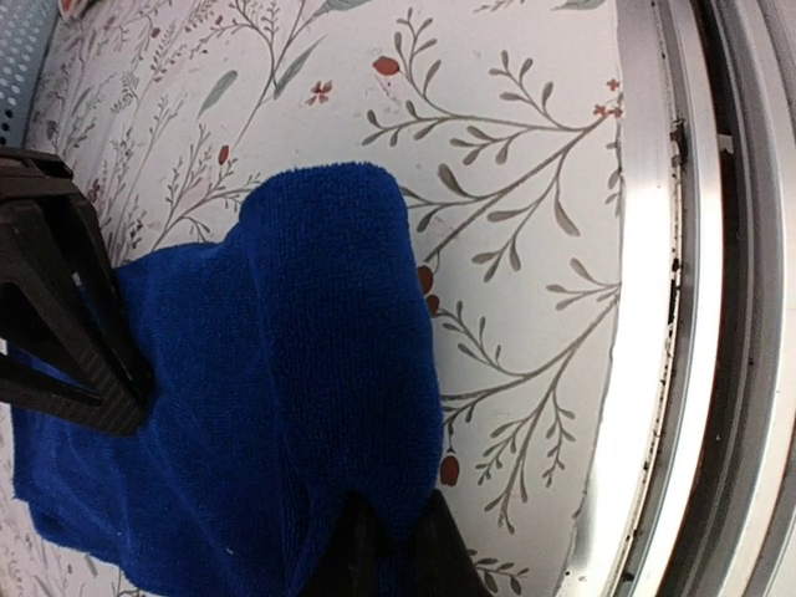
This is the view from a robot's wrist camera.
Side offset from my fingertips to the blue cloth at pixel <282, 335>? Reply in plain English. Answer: The sideways correction needed to align the end effector with the blue cloth at pixel <282, 335> is 24mm to the left.
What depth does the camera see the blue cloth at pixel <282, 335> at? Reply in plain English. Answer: From the viewpoint of this photo, the blue cloth at pixel <282, 335> is 87mm away.
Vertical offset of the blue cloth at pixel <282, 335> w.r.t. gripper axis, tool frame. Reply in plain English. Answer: For the arm to point straight at the blue cloth at pixel <282, 335>, its up/down shift in the gripper's own frame is 42mm up.
